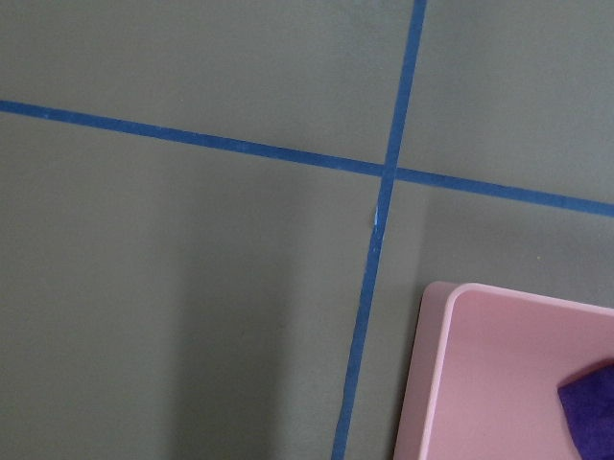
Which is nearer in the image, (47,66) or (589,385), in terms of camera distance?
(589,385)

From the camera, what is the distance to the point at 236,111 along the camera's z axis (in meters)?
0.364

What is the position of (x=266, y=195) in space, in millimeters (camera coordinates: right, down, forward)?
(-34, -28, 362)

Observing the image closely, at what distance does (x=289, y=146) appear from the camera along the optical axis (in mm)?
362

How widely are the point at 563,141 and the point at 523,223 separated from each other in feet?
0.238

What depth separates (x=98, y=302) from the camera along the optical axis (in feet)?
1.205

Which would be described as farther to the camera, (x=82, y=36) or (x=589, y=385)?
(x=82, y=36)

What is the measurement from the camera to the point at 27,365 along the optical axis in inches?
14.57

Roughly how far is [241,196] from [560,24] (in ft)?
0.952

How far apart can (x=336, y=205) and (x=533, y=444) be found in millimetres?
243

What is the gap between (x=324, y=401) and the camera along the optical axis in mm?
359

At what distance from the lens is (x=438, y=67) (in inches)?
14.01

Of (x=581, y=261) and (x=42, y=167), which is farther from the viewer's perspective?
(x=42, y=167)

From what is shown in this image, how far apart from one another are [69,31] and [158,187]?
15.3 cm

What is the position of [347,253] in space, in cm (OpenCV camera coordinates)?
(3.2, 2.0, 35.9)

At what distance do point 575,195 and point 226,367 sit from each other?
311 mm

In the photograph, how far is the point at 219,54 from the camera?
0.365 m

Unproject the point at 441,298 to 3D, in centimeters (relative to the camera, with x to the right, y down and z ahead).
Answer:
(8.2, 4.3, 27.1)

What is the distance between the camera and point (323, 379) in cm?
35.9

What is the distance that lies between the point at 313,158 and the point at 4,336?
29.9 centimetres

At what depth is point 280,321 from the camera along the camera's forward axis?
36.1 centimetres
